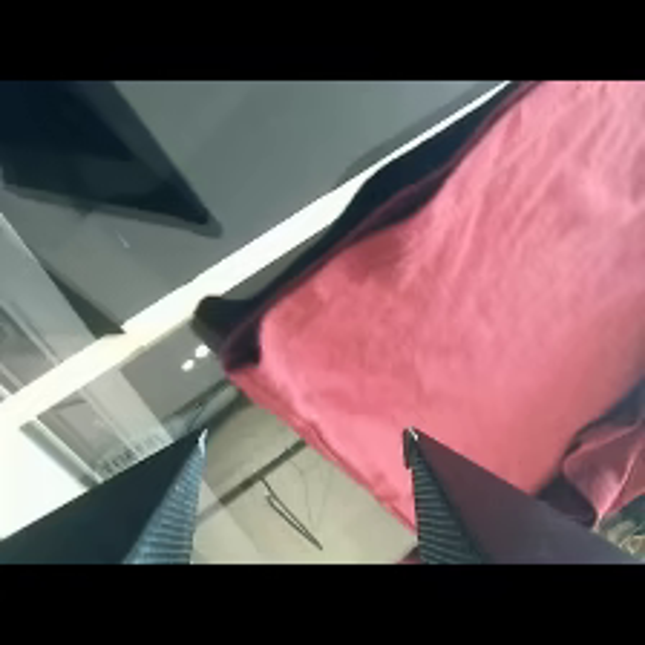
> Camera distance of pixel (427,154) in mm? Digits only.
190
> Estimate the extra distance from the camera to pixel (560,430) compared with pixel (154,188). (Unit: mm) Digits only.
268
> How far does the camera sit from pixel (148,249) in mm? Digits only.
154
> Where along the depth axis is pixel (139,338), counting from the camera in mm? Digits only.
170
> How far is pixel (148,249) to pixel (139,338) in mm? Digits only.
26
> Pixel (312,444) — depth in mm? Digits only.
236
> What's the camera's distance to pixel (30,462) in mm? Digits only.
174
